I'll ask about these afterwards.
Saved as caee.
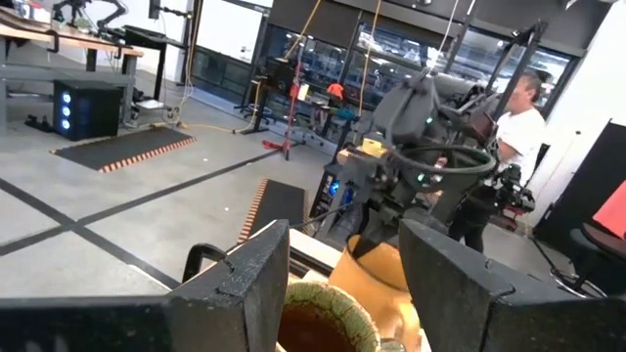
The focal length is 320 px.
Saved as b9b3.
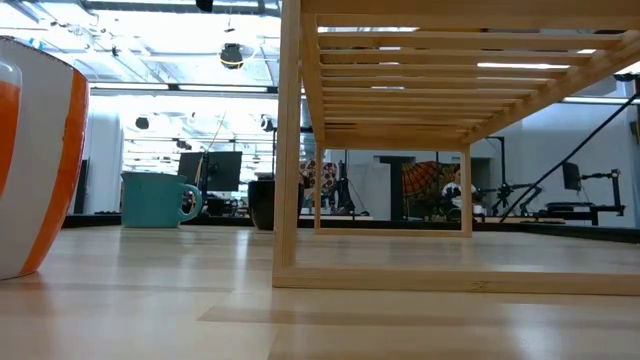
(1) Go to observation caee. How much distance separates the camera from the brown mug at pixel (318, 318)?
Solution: 0.311 m
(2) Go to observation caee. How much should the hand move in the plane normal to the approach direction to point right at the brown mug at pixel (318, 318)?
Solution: left by 0.008 m; down by 0.180 m
